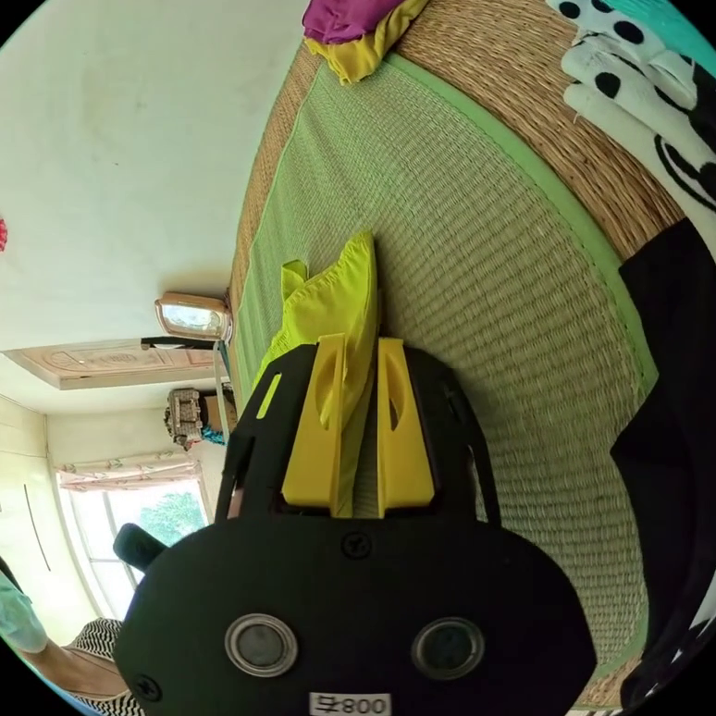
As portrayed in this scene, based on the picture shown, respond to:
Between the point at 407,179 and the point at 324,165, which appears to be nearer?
the point at 407,179

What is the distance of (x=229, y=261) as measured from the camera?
0.92 m

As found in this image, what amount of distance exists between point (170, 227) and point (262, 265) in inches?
19.26

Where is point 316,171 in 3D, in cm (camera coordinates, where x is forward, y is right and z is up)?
(26.2, -5.0, 22.2)

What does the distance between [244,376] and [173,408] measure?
6.389 ft

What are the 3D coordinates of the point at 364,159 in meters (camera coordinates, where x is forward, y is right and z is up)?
(0.180, 0.005, 0.166)

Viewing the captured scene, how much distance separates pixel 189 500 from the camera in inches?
102.37

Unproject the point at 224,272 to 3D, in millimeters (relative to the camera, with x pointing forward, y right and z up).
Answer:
(965, -557, 350)

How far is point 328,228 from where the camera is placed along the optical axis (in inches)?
9.82

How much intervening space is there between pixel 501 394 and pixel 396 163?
0.539 ft

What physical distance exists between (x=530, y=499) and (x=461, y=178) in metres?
0.17

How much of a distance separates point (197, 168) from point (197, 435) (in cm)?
246.5

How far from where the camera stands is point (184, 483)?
260.9cm

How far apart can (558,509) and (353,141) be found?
30.1 cm

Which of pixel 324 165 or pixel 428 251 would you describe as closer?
pixel 428 251

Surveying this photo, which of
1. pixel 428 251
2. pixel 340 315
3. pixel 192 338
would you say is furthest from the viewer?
pixel 192 338

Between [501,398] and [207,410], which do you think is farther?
[207,410]

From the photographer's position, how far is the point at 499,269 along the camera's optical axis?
10.7cm

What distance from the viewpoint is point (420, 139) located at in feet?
0.43

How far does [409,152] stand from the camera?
139 millimetres

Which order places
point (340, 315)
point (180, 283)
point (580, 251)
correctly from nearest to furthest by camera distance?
point (580, 251), point (340, 315), point (180, 283)

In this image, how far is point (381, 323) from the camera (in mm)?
185

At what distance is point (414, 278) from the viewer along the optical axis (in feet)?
0.51
